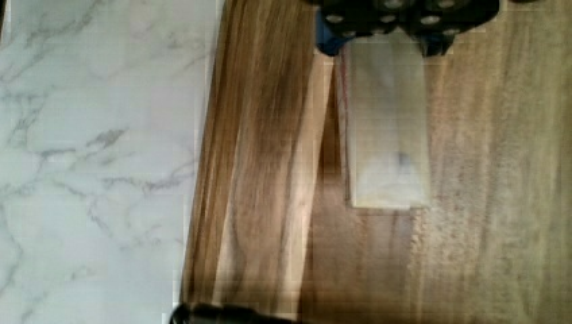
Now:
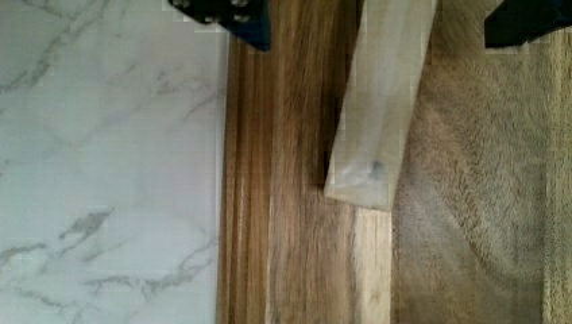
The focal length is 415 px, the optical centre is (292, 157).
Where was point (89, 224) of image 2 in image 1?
[109, 138]
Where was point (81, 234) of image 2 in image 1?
[102, 144]
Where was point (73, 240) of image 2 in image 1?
[96, 149]
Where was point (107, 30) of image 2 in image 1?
out of view
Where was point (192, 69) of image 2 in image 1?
[194, 32]
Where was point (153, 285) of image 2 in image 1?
[150, 186]
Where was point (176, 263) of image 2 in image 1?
[168, 172]
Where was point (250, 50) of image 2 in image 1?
[235, 22]
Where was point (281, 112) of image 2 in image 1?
[253, 69]
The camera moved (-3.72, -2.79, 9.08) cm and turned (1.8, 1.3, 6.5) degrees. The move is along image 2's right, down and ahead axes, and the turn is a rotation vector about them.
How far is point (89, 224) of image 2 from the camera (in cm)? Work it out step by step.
Same point in image 1: (109, 138)
Lens distortion: small
With the camera's turn undone = (109, 138) rotated by (-1.8, -1.3, -6.5) degrees = (97, 172)
Disparity in y = 172 − 224 = -52 px
Pixels from centre = 172 − 157 = 15 px
Depth = (focal length × move down − pixels from centre × move ahead) ÷ disparity = (415 × (-2.79) − 15 × 9.08) ÷ (-52) = (-1157.85 − 136.2) ÷ (-52) = -1294.05 ÷ (-52) = 24.9 cm
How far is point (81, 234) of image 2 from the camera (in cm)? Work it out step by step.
Same point in image 1: (102, 144)
Lens distortion: small
With the camera's turn undone = (102, 144) rotated by (-1.8, -1.3, -6.5) degrees = (91, 179)
Disparity in y = 179 − 234 = -55 px
Pixels from centre = 179 − 157 = 22 px
Depth = (focal length × move down − pixels from centre × move ahead) ÷ disparity = (415 × (-2.79) − 22 × 9.08) ÷ (-55) = (-1157.85 − 199.76) ÷ (-55) = -1357.61 ÷ (-55) = 24.7 cm
